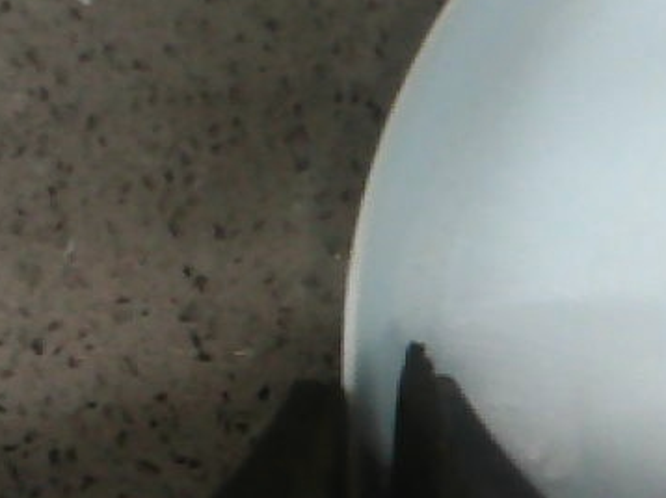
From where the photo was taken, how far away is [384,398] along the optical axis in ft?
0.426

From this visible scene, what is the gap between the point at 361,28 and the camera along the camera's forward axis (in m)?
0.133

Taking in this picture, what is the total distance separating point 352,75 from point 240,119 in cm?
1.7

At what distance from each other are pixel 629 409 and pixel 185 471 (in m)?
0.065

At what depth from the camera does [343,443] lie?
0.107m

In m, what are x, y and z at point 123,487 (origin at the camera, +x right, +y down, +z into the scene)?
(-0.029, 0.033, 0.128)

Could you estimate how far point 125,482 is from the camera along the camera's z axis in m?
0.128

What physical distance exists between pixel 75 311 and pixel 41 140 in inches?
0.97

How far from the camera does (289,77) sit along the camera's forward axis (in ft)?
0.435

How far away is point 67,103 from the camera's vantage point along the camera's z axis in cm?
13.2

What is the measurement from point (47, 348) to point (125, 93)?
37 mm

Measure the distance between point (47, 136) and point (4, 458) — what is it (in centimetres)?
4.5

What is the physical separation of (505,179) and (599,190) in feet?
0.048

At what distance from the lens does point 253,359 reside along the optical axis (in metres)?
0.129

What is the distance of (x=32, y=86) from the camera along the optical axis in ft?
0.434

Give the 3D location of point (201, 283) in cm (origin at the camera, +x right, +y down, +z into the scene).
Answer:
(-1.8, 0.5, 13.0)

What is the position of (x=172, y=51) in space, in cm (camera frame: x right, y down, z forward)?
(-2.3, -2.9, 13.3)

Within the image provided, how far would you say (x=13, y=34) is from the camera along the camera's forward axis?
0.133m
